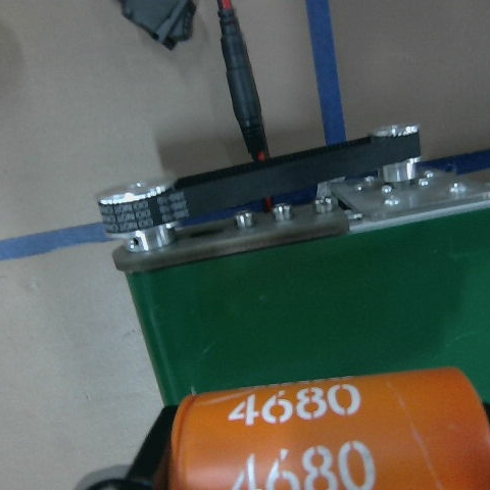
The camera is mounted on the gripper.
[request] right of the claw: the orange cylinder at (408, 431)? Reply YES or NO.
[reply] YES.
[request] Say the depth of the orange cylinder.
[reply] About 11.5 cm.
